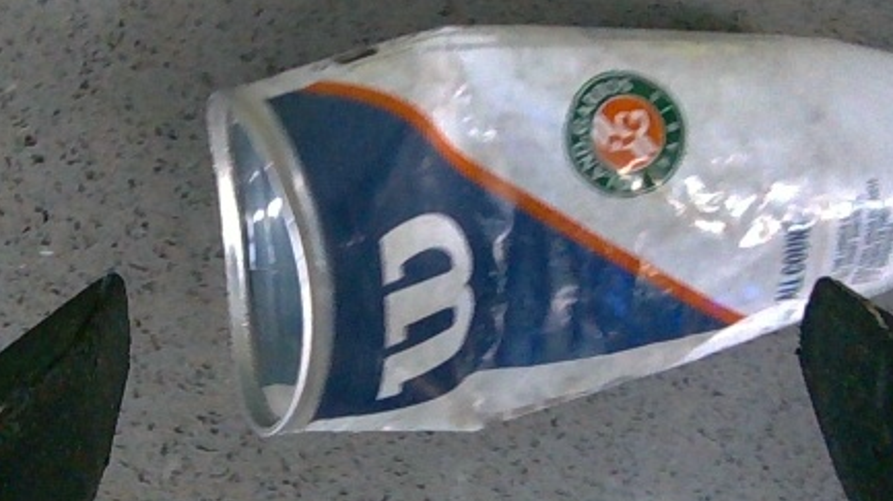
the can at x=487, y=225 lateral offset: 13 millimeters to the right
depth at the can at x=487, y=225: 173 millimeters
